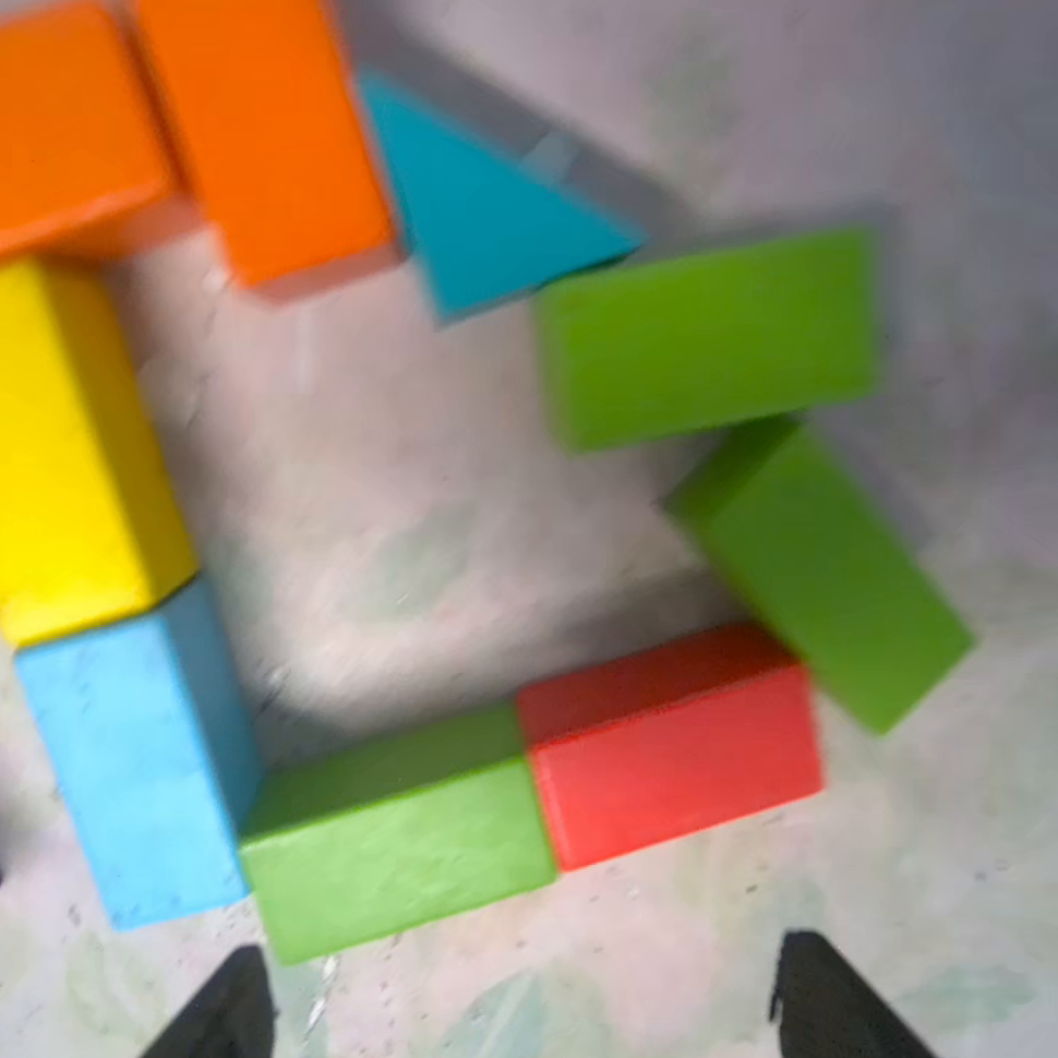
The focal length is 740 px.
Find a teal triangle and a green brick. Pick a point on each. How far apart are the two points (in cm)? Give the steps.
Teal triangle: at (496, 231), depth ≈ 12.8 cm
Green brick: at (395, 836), depth ≈ 15.2 cm
Gap in the image plane ≈ 10.9 cm
Depth gap = 15.2 - 12.8 = 2.4 cm
Straight-line distance = sqrt(gap in the image plane^2 + depth gap^2) = sqrt(10.9^2 + 2.4^2) = 11.2 cm
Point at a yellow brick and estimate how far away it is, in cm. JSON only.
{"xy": [10, 358], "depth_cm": 12.4}
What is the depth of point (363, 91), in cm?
12.1
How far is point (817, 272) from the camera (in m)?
0.135
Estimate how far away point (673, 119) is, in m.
0.155
